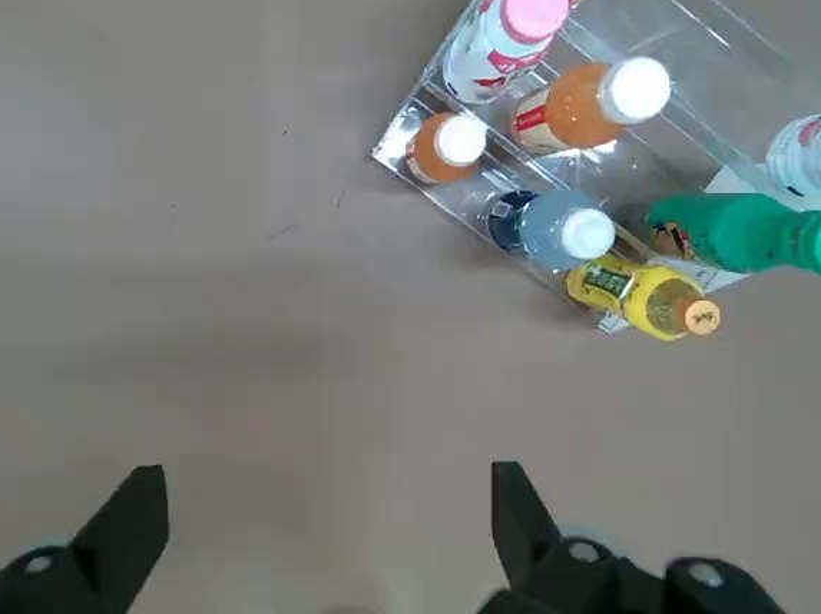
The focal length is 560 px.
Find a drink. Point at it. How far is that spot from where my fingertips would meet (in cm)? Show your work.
Where the fingertips would meet: at (334, 467), depth ~ 15.6 cm
Drink: at (586, 106), depth ~ 37.9 cm
Forward = object depth - fingertip depth = 37.9 - 15.6 = 22.3 cm
Right of the fingertips ~ 16.1 cm
Down from the fingertips ~ -16.9 cm
Distance = sqrt(forward**2 + right**2 + down**2) = sqrt(22.3**2 + 16.1**2 + (-16.9)**2) = 32.3 cm
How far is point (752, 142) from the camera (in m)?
0.463
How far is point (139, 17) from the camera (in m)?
0.616
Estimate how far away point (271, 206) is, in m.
0.646
